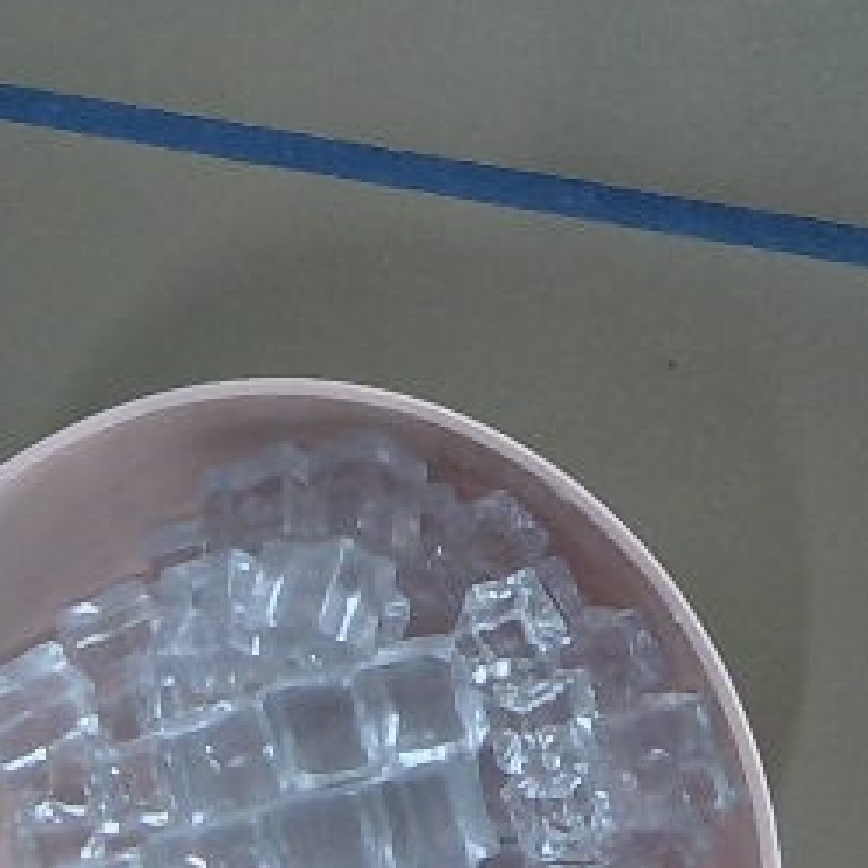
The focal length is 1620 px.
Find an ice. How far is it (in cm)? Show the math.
Pixel: (29, 701)
Endpoints: (8, 663), (48, 745)
Apparent size = sqrt((48 - 8)^2 + (745 - 663)^2) = 91 px
True size: about 2.1 cm
Distance from the camera = focal length * true size / apparent size = 1620 * 2.1 / 91 = 37.4 cm
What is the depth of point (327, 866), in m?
0.350
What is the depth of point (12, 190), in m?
0.440
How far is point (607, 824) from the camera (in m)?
0.349
